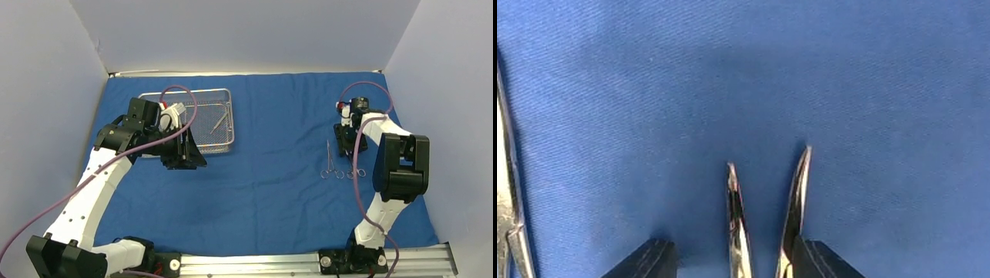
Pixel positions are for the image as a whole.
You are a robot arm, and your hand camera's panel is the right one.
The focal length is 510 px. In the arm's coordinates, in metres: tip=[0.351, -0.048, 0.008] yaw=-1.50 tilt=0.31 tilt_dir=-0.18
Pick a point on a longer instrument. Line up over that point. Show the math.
Longer instrument: at (500, 167)
Spot straight below the gripper: (724, 243)
Gap right in the image ≈ -0.056 m
Gap up in the image ≈ 0.031 m
Image right, in the arm's axes = (cos(yaw), sin(yaw)) = (cos(-1.50), sin(-1.50)) = (0.071, -0.997)
Image up, in the arm's axes = (-sin(yaw), cos(yaw)) = (0.997, 0.071)
Move = gap right · image right + gap up · image up = -0.056 · (0.071, -0.997) + 0.031 · (0.997, 0.071) = (0.027, 0.058) m
Target = tip + move = (0.351, -0.048) + (0.027, 0.058) = (0.378, 0.010) m
Distance to move = √(0.027² + 0.058²) = 0.064 m
Already lined up (within 0.02 m)? 0.064 ≥ 0.02, so no
